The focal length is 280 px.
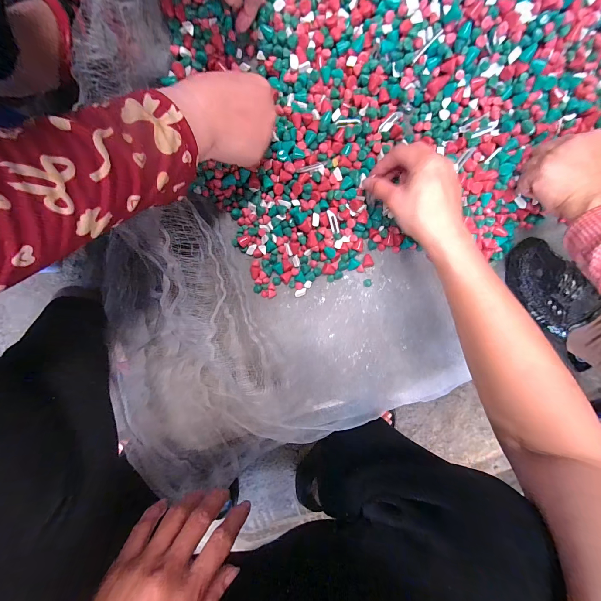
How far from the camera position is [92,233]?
0.605 feet

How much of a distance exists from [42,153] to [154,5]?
274mm

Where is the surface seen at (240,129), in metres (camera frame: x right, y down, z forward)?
(-0.056, -0.159, 0.261)

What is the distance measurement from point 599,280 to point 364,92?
321mm

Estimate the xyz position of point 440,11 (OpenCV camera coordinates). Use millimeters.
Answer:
(154, -317, 307)

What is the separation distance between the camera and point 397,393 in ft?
1.200

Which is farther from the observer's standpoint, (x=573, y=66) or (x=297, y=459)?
(x=297, y=459)

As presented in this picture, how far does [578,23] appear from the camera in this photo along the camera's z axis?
30.4 centimetres

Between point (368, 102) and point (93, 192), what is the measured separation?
1.056 feet

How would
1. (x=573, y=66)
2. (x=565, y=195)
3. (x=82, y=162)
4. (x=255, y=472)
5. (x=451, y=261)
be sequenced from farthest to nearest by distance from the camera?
(x=255, y=472)
(x=573, y=66)
(x=565, y=195)
(x=451, y=261)
(x=82, y=162)

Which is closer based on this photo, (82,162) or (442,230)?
(82,162)

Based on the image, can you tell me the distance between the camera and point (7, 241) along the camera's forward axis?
0.144 m

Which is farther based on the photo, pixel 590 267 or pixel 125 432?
pixel 125 432

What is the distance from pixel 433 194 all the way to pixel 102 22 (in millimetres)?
322

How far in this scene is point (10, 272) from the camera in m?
0.153

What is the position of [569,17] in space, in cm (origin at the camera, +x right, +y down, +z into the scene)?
(28.8, -30.3, 30.0)

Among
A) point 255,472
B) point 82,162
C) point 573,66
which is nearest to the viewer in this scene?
point 82,162

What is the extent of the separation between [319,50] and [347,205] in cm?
18.9

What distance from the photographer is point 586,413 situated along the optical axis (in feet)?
0.711

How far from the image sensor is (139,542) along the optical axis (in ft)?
0.700

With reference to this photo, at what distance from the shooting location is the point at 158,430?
0.368 meters

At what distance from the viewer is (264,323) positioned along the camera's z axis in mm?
358

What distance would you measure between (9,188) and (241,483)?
574 millimetres
